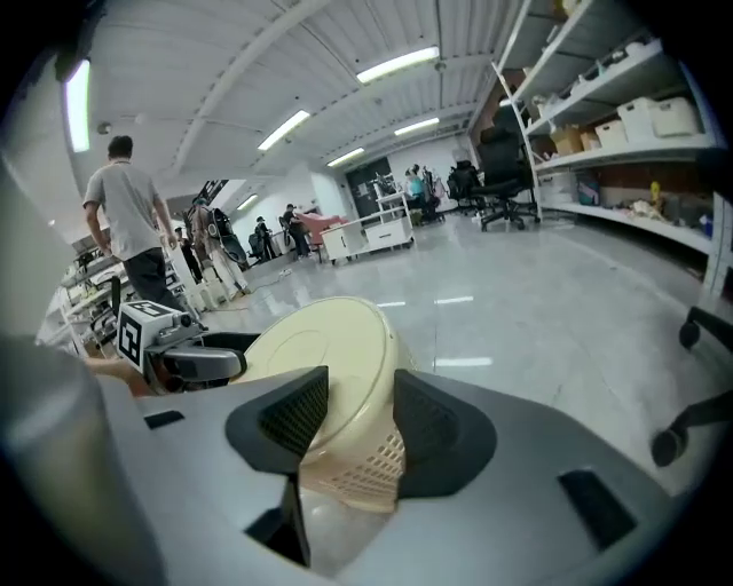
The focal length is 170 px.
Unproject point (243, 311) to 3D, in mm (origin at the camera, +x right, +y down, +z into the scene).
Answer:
(-1217, 258, 1504)

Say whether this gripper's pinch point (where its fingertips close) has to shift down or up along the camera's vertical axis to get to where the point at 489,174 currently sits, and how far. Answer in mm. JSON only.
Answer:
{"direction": "up", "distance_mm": 1342}

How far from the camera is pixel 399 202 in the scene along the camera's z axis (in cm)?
369.6

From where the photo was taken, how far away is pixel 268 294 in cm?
182.7

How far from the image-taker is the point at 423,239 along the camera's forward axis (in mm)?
2035

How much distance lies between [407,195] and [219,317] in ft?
13.268

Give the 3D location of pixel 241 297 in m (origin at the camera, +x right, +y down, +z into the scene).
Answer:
(-1.869, 0.163, 2.267)

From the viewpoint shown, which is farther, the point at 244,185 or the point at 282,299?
the point at 244,185

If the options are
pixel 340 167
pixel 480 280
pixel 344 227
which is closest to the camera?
pixel 480 280

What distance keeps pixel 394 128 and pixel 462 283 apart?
17.944 ft

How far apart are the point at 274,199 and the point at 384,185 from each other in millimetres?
3960

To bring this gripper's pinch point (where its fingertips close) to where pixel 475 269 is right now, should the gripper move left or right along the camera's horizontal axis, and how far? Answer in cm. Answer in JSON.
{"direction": "right", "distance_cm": 60.8}

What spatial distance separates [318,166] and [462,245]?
5468 mm

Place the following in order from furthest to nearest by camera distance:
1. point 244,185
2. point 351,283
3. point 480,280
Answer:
point 244,185
point 351,283
point 480,280

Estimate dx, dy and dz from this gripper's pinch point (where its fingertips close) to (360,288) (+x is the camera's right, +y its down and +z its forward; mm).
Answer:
(-22, -35, 1006)

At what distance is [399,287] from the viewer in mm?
931

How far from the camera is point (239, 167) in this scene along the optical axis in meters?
3.318

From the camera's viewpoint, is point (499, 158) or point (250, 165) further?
point (250, 165)

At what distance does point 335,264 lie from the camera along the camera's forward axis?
217.7 centimetres

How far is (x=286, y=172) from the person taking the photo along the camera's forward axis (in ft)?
15.039

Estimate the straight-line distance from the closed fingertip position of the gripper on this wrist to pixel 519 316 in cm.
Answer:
59.0

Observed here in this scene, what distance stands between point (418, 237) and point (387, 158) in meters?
4.505

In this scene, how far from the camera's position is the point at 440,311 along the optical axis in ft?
1.989

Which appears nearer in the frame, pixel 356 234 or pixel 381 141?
pixel 356 234

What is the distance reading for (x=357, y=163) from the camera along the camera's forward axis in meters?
5.076

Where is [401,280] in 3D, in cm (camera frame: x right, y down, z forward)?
(22.1, -3.2, 101.5)

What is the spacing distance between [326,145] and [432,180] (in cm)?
330.8
